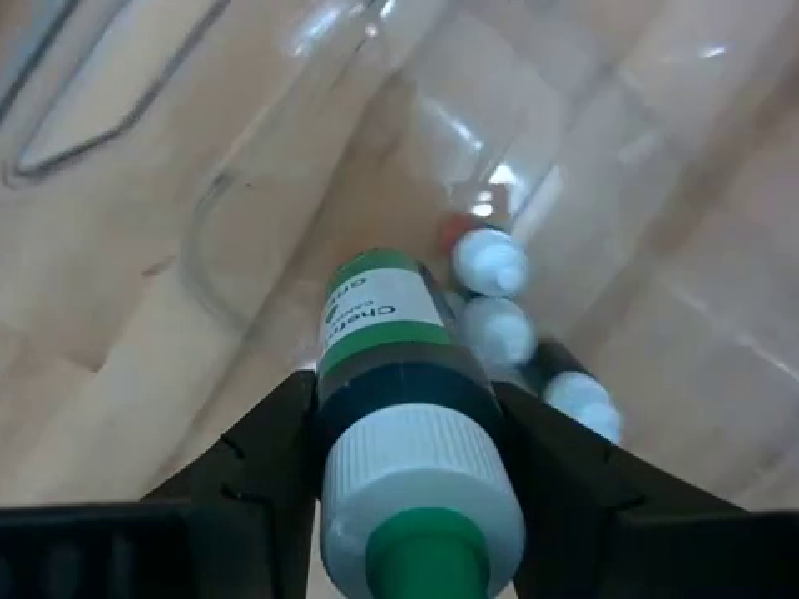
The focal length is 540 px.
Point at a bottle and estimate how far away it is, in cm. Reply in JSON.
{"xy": [423, 524], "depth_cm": 6.4}
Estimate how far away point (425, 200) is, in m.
0.175
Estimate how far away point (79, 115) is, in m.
0.164
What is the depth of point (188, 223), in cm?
17.5
